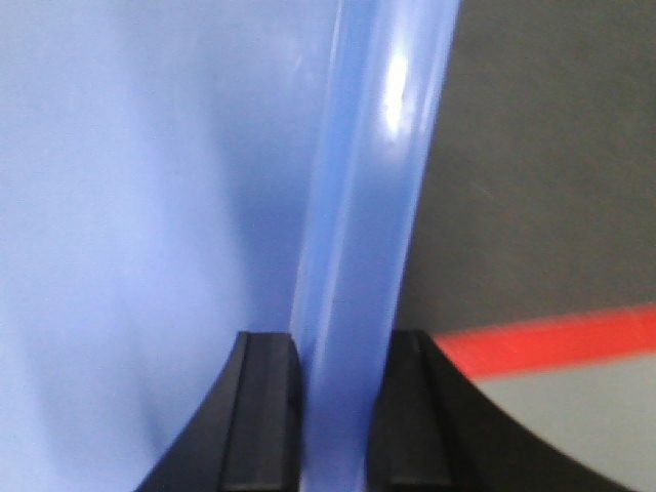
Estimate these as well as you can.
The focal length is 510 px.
**Question:** When you look at this photo, can you tell me which of the two, the spot at pixel 424,49 or the spot at pixel 362,27, is positioned farther away from the camera that took it?
**Answer:** the spot at pixel 362,27

**Question:** Give me the depth of the tray floor at 132,204.
**Answer:** 5.9 in

**Question:** Please determine how far apart the spot at pixel 132,130 and the tray floor at 132,204 are.
**Answer:** 0.8 in

**Question:** What's the camera depth reading for the spot at pixel 340,439?
**Answer:** 3.7 in

**Question:** What is the distance between the spot at pixel 362,27 and the spot at pixel 424,49, measured point to point?
**Answer:** 1.9 in

**Question:** Quick one: depth of the spot at pixel 396,419?
**Answer:** 3.2 in

**Question:** Which one is farther, camera-wise: the spot at pixel 252,409 or the spot at pixel 132,130?
**Answer:** the spot at pixel 132,130

